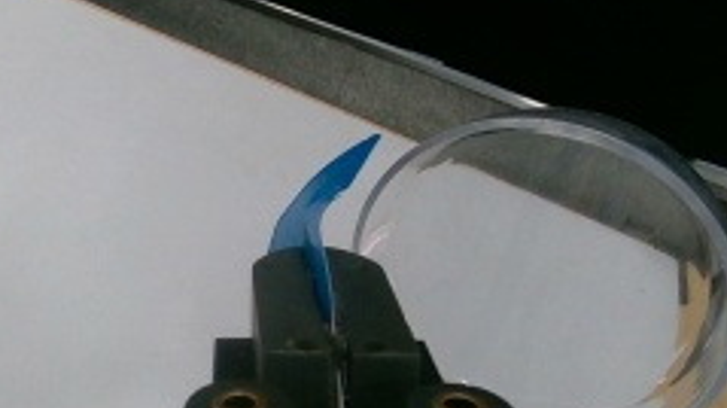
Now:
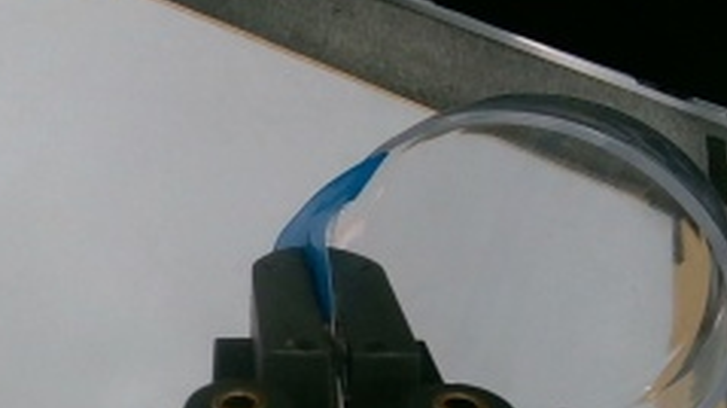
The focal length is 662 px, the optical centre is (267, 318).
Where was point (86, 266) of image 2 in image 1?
[108, 286]
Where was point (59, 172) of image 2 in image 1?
[85, 197]
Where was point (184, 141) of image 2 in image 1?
[204, 173]
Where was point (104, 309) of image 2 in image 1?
[124, 326]
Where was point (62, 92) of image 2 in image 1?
[90, 126]
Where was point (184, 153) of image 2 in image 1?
[203, 185]
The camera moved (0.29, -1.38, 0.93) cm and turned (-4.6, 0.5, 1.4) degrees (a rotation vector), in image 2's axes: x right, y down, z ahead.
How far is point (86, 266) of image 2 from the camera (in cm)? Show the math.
In image 1: (108, 286)
Lens distortion: small
Corrected for the turn = (108, 286) rotated by (4.6, -0.5, -1.4) degrees = (99, 236)
Disparity in y = 236 - 266 = -30 px
Pixels from centre = 236 - 318 = -82 px
Depth = (focal length * move down - pixels from centre * move ahead) / disparity = (662 * (-1.38) - (-82) * 0.93) / (-30) = (-913.56 - (-76.26)) / (-30) = -837.3 / (-30) = 27.9 cm
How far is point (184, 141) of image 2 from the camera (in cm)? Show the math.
In image 1: (204, 173)
Lens distortion: small
Corrected for the turn = (204, 173) rotated by (4.6, -0.5, -1.4) degrees = (193, 118)
Disparity in y = 118 - 141 = -23 px
Pixels from centre = 118 - 318 = -200 px
Depth = (focal length * move down - pixels from centre * move ahead) / disparity = (662 * (-1.38) - (-200) * 0.93) / (-23) = (-913.56 - (-186)) / (-23) = -727.56 / (-23) = 31.6 cm
